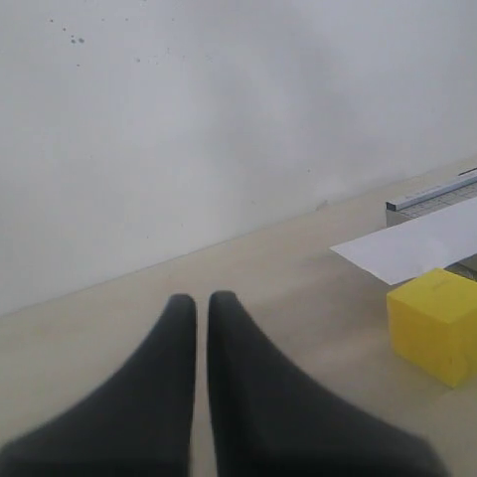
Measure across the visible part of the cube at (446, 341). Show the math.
True size: about 9.2 cm
Edges: (444, 270), (448, 385)
Size in the image = sqrt((448 - 444)^2 + (385 - 270)^2) = 115 px
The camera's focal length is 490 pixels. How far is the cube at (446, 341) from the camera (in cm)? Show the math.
Depth = focal length * true size / size in the image = 490 * 9.2 / 115 = 39.2 cm
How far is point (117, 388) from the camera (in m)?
0.07
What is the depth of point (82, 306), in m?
0.63
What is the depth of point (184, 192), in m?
0.69
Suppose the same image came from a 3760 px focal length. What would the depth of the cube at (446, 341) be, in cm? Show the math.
Depth = focal length * true size / size in the image = 3760 * 9.2 / 115 = 300.8 cm
